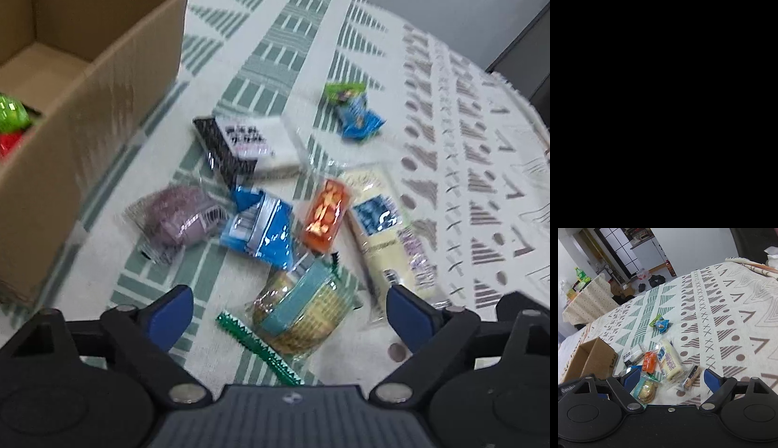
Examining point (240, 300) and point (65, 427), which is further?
point (240, 300)

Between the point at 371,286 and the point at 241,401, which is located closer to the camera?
the point at 241,401

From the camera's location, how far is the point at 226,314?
196mm

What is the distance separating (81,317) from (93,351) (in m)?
0.102

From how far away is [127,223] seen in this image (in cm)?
20.4

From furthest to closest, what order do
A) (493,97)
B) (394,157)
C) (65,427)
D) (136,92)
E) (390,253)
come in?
(493,97) → (394,157) → (390,253) → (136,92) → (65,427)

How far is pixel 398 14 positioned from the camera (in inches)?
49.95

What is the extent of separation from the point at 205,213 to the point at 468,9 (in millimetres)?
1545

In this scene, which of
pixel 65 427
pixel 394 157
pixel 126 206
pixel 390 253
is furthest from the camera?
pixel 394 157

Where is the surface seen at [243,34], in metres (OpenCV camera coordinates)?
(-0.036, -0.204, 0.341)

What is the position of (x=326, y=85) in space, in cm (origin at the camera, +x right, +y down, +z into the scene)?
(4.7, -12.7, 30.5)

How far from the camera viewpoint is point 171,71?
22.1 cm

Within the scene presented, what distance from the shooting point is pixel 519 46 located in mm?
1116

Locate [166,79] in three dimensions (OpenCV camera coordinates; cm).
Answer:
(-7.5, -9.7, 21.8)

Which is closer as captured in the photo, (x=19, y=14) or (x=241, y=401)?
(x=241, y=401)

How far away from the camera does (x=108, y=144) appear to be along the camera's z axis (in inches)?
7.01

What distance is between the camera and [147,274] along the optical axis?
7.68 inches

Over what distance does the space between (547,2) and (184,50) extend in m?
1.578

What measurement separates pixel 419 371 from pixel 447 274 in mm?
241

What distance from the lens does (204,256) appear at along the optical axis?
21.2 cm

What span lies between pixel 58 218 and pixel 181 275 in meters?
0.080

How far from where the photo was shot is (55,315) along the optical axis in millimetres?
84

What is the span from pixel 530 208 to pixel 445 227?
176mm
